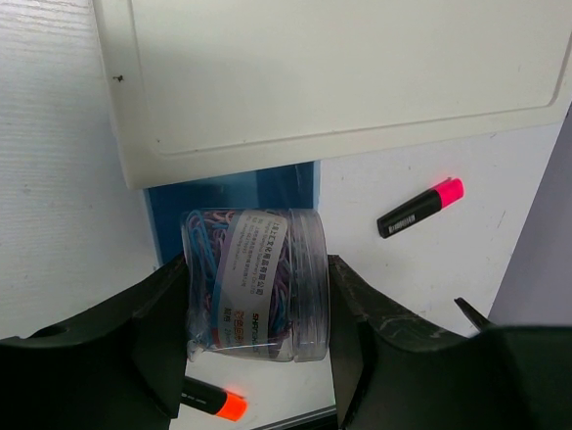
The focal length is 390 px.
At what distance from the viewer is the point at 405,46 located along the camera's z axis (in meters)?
0.157

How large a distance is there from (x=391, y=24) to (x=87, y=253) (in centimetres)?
26.1

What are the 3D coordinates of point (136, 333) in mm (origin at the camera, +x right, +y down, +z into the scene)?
(-31, 25, 78)

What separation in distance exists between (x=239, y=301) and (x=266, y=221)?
2.9cm

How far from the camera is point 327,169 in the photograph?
358 millimetres

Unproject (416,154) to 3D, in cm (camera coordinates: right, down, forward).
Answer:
(13.4, -6.2, 39.8)

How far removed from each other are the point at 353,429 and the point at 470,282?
0.510 m

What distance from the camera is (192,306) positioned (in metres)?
0.124

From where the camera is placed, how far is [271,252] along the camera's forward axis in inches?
4.93

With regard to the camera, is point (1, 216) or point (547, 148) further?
point (547, 148)

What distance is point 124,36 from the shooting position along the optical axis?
4.42 inches

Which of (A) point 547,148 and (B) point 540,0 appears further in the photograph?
(A) point 547,148

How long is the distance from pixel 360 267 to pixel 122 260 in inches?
9.72

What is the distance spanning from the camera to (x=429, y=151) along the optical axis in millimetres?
405

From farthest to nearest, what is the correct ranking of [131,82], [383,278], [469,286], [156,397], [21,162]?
[469,286] > [383,278] > [21,162] > [131,82] > [156,397]

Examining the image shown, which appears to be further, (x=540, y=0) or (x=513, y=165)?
(x=513, y=165)

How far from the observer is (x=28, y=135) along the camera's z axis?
245mm

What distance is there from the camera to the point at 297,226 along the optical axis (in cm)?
13.4

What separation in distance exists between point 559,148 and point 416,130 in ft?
1.559

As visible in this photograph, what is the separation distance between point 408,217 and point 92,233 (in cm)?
30.3

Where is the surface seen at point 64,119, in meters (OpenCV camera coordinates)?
(-0.148, -0.064, 0.250)

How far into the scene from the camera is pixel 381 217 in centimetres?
40.9

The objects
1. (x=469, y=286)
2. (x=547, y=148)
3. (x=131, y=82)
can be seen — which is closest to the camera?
(x=131, y=82)
